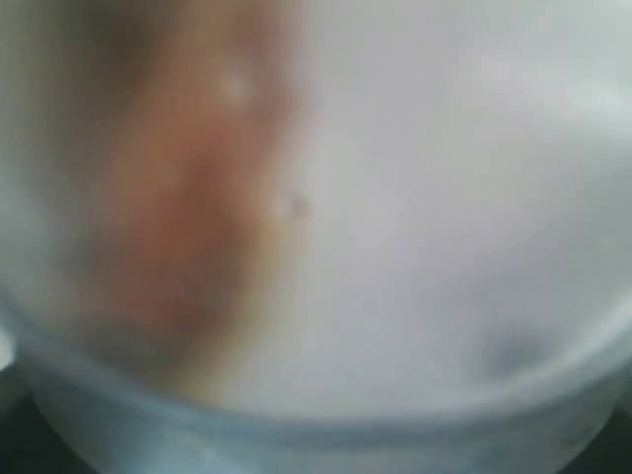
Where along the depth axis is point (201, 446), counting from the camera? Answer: about 0.059 m
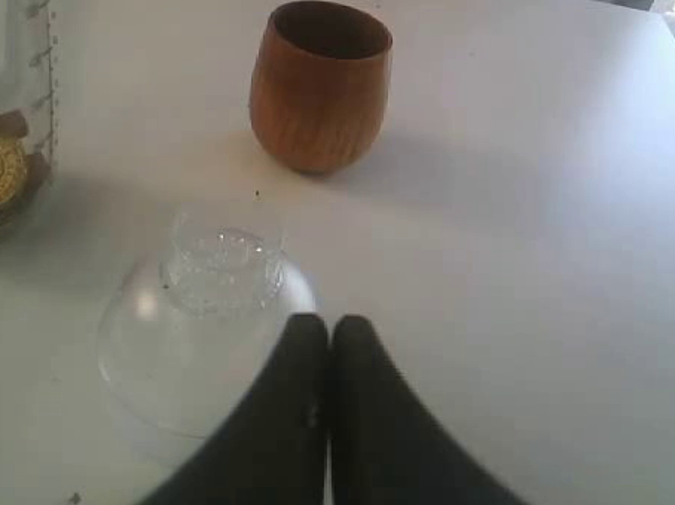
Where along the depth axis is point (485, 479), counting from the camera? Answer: about 0.074 m
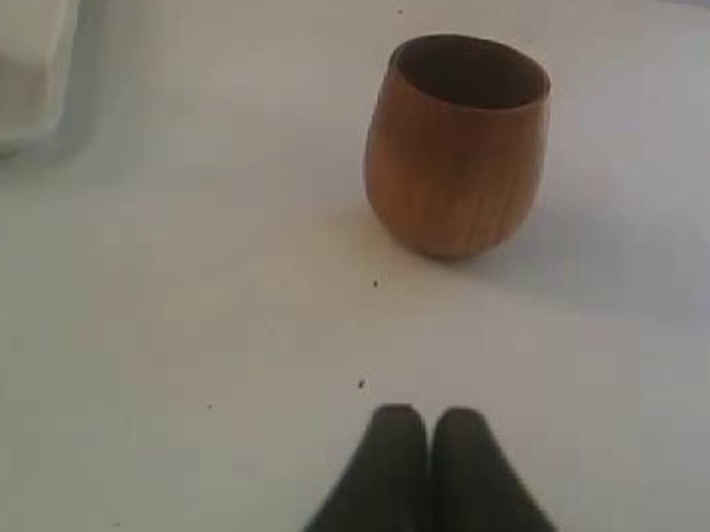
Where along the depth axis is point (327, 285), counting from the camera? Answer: about 0.402 m
